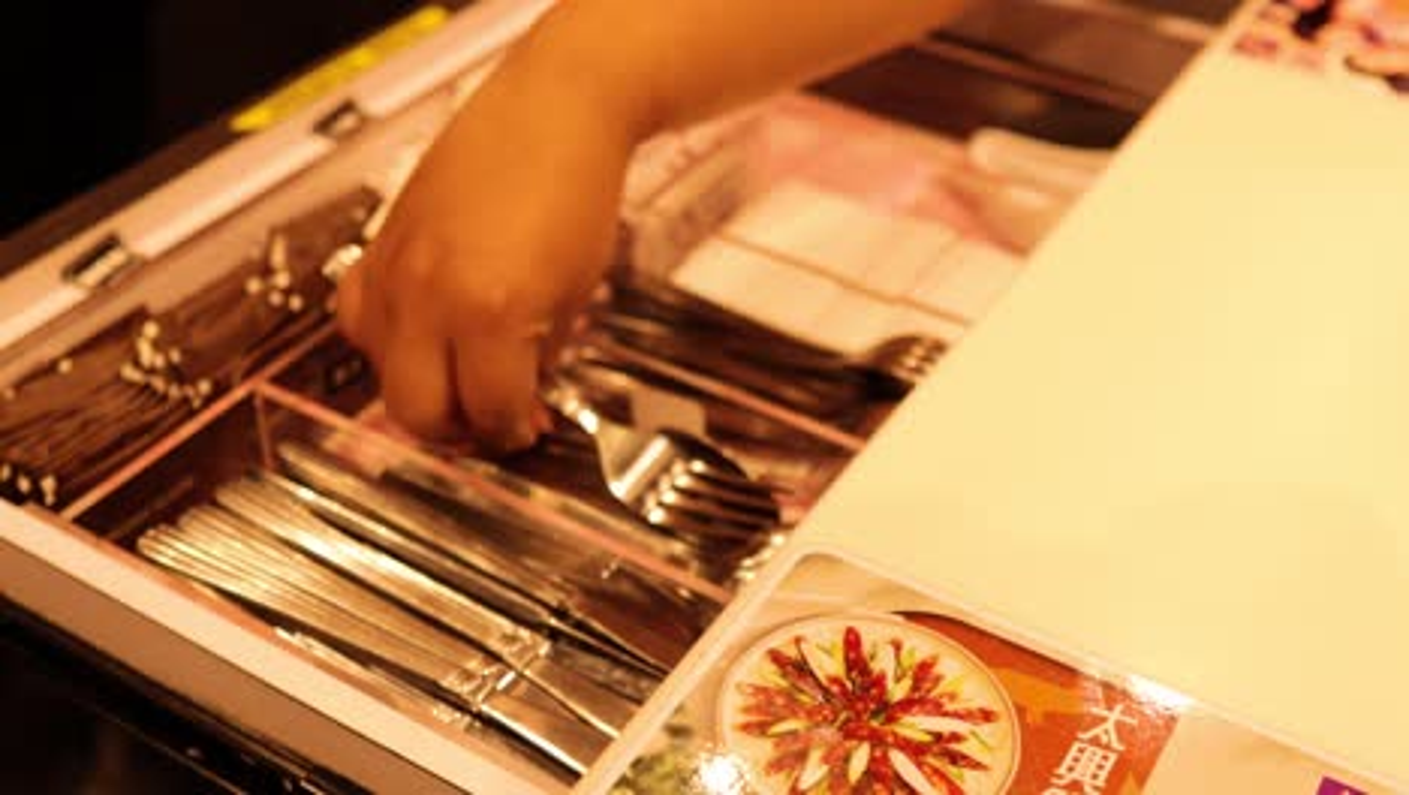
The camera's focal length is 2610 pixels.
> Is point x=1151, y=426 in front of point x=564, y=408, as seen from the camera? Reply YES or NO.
YES
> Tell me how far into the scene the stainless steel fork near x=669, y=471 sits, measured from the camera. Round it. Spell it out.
Eighty-nine centimetres
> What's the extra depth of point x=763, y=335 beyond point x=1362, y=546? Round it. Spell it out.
Twenty-one centimetres
